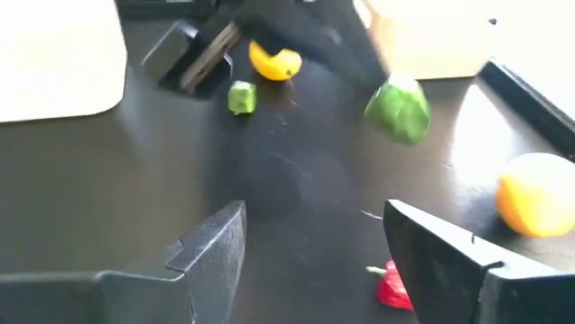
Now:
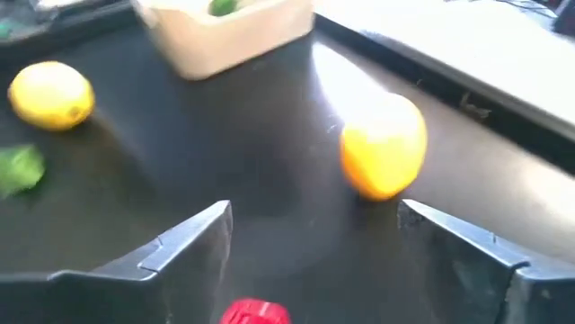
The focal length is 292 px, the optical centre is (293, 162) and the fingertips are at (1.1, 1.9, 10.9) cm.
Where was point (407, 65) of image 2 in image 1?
[566, 136]
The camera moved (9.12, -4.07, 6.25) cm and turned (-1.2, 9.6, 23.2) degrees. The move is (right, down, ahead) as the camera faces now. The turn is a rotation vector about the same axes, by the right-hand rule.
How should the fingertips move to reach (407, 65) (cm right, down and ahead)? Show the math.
Same point in image 1: (566, 136)
Lens distortion: small
Corrected for the turn = (566, 136) rotated by (1.2, -9.6, -23.2) degrees = (460, 49)
Disparity in x = 460 − 407 = 53 px
Pixels from centre = 460 − 293 = 167 px
Depth = (focal length × move right − pixels from centre × move ahead) ÷ disparity = (292 × 9.12 − 167 × 6.25) ÷ 53 = (2663.04 − 1043.75) ÷ 53 = 1619.29 ÷ 53 = 30.6 cm
Right of the camera = (x − centre x) × depth ÷ focal length = (407 − 293) × 30.6 ÷ 292 = 11.9 cm
Down from the camera = (y − centre y) × depth ÷ focal length = (65 − 162) × 30.6 ÷ 292 = -10.2 cm
Offset = (right, down, depth) − fingertips = (11.9, -10.2, 30.6) − (1.1, 1.9, 10.9) = (10.8, -12.1, 19.7) cm
Between the fingers? no
